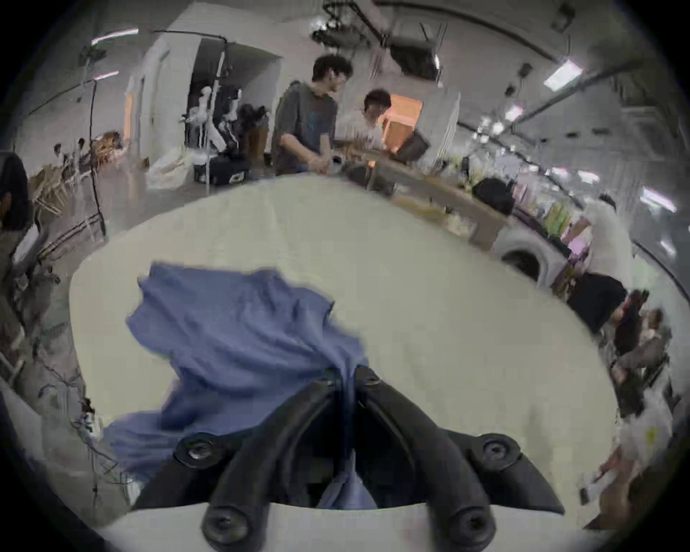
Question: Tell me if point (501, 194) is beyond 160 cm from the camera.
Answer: Nope.

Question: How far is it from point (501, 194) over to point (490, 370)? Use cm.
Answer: 105.9 cm.

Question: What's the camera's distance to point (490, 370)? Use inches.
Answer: 11.7 in.

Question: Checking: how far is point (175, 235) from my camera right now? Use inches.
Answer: 12.6 in.

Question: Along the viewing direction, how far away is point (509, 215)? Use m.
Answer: 0.925 m.

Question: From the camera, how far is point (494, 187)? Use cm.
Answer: 90.6 cm.

